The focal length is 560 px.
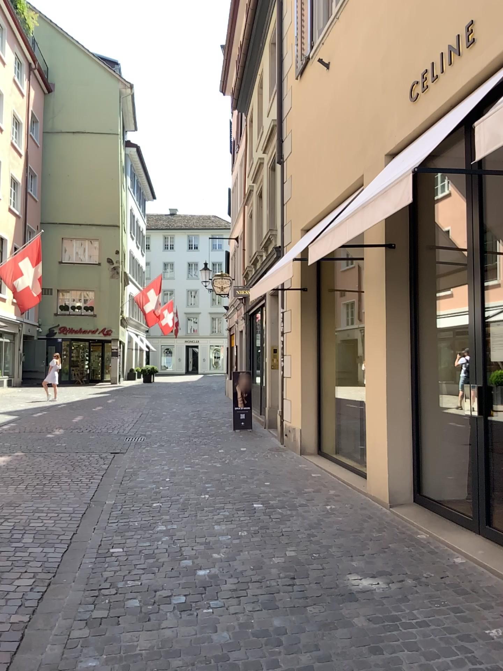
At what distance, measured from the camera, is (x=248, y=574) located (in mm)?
3812

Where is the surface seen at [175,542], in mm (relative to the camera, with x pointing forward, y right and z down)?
(4449, -613, 1662)

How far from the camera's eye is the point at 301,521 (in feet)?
16.1

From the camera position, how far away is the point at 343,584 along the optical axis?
3609 millimetres

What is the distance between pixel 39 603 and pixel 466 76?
4678 millimetres

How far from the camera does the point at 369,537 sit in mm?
4492

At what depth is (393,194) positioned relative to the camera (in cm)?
368

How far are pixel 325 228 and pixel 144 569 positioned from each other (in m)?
2.98

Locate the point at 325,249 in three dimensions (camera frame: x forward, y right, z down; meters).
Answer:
(4.64, 0.60, -0.70)

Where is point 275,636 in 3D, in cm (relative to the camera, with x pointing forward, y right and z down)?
(298, 12, 161)

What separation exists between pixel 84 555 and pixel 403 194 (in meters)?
3.47

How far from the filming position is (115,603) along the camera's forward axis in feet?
11.3

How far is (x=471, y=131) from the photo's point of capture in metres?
2.76

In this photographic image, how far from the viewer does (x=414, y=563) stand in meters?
3.94

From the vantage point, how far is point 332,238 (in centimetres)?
451
